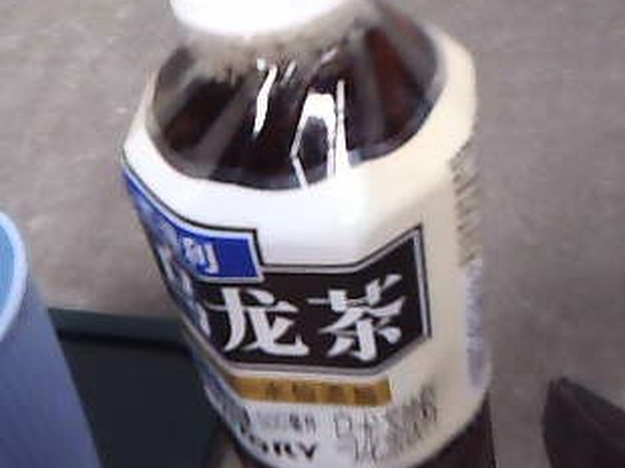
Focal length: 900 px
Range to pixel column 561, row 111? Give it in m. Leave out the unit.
0.395
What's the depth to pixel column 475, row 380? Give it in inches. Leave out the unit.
7.1
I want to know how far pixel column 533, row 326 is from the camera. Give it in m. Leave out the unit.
0.322
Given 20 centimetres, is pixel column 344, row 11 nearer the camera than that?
yes
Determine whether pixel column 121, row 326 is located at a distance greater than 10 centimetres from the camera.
yes
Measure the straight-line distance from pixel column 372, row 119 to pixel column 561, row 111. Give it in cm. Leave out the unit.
28.0
